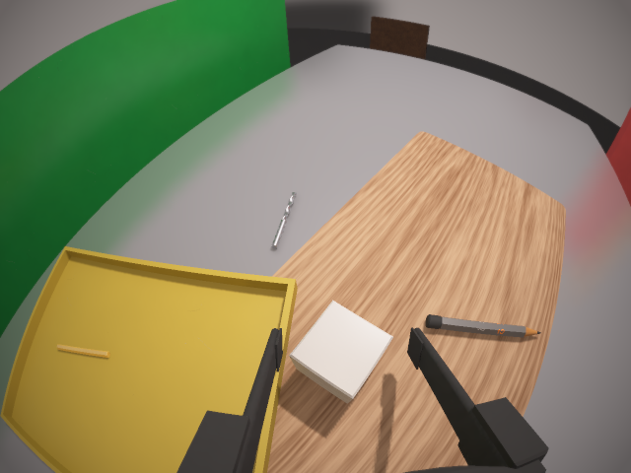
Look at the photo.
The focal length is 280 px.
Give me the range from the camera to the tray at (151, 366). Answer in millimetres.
approx. 169 millimetres
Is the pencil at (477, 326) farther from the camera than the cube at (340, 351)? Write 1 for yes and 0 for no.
1
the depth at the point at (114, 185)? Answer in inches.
approx. 17.5 inches
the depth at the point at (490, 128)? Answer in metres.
approx. 0.365 metres
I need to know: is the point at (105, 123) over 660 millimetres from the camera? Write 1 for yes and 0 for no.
0
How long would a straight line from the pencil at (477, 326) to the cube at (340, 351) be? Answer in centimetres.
approx. 11.0 centimetres
